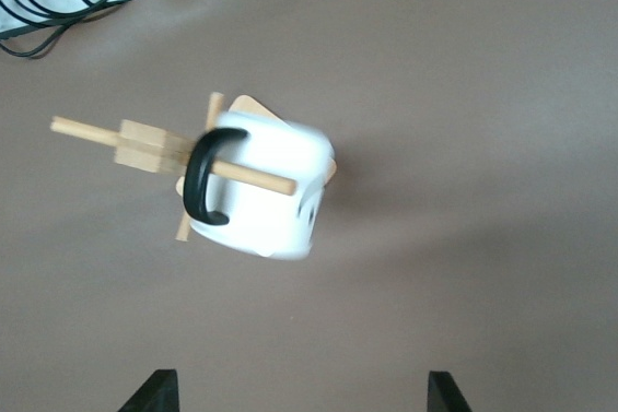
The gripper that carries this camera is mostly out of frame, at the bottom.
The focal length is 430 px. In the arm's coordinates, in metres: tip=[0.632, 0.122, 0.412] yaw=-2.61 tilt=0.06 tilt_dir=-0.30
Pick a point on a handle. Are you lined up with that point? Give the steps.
Handle: at (209, 144)
Where the gripper would land: (335, 265)
Offset right in the picture ≈ -0.064 m
Offset up in the picture ≈ 0.113 m
Picture right, in the arm's axes = (cos(yaw), sin(yaw)) = (cos(-2.61), sin(-2.61)) = (-0.862, -0.507)
Picture up, in the arm's axes = (-sin(yaw), cos(yaw)) = (0.507, -0.862)
Move = offset right * picture right + offset up * picture up = -0.064 * (-0.862, -0.507) + 0.113 * (0.507, -0.862) = (0.112, -0.065) m
New position = tip + move = (0.632, 0.122) + (0.112, -0.065) = (0.744, 0.057) m
Distance to move = sqrt(0.112^2 + (-0.065)^2) = 0.129 m
Lined up (within 0.02 m)? 0.129 >= 0.02, so no
